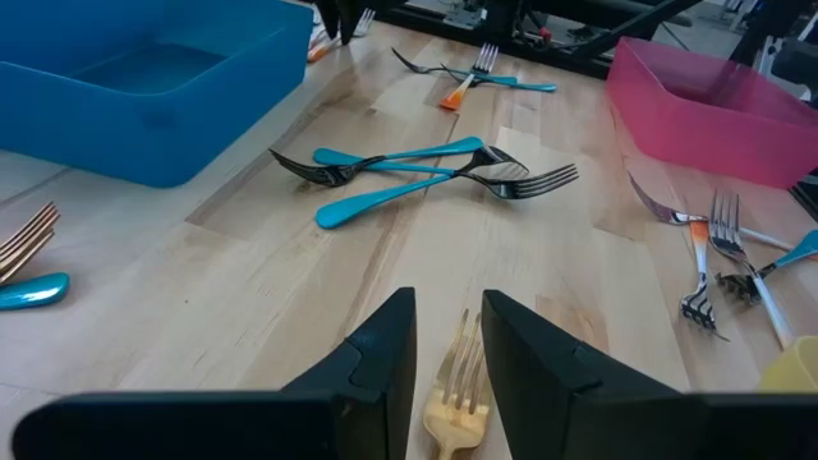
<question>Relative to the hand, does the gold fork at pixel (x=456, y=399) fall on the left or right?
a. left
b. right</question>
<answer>b.</answer>
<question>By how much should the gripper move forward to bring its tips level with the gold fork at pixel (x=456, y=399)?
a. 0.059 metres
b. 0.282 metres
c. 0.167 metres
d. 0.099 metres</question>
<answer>a.</answer>
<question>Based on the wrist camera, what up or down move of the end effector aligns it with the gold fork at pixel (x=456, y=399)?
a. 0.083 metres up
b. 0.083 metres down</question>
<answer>b.</answer>
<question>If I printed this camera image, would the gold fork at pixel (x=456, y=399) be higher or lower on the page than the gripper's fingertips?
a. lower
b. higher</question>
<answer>a.</answer>
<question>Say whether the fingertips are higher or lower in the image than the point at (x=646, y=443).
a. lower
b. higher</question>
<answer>b.</answer>
